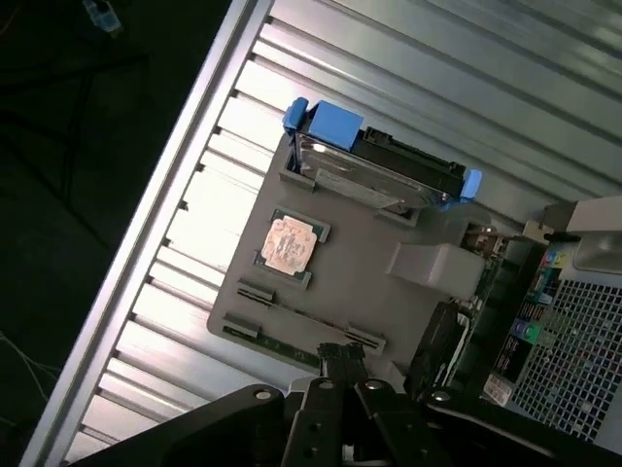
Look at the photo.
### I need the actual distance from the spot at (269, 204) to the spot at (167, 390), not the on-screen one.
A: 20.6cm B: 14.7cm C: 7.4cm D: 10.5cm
A

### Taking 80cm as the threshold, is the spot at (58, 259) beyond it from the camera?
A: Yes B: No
A

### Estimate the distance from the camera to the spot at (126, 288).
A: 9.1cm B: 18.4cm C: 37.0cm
C

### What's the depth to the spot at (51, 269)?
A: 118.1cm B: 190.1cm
A

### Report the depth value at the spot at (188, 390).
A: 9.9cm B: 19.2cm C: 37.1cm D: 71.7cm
C

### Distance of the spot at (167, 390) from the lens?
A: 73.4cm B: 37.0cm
B

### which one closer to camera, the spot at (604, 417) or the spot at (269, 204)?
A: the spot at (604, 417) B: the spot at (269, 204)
A

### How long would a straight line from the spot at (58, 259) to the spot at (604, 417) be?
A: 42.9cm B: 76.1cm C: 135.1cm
C

